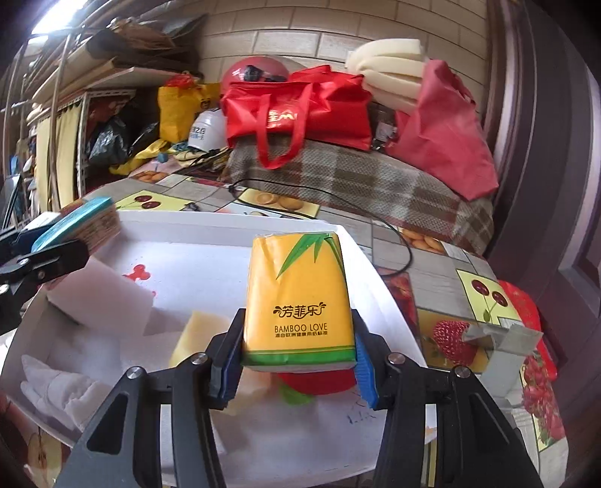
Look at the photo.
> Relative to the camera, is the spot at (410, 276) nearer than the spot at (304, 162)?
yes
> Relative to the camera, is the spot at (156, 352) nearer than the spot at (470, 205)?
yes
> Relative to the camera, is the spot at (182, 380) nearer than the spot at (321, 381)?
yes
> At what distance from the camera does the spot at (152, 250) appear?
That's 23.4 cm.
